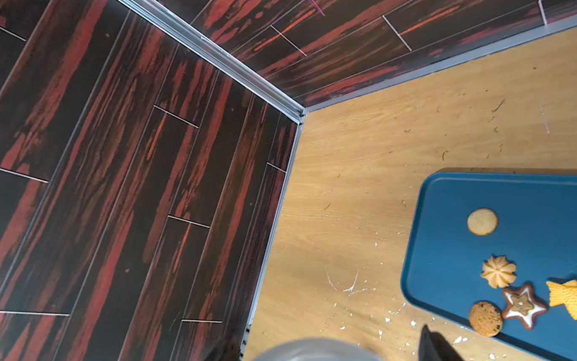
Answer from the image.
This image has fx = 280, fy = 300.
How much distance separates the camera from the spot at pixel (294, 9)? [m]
approximately 0.585 m
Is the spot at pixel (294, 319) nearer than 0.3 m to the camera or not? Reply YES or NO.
NO
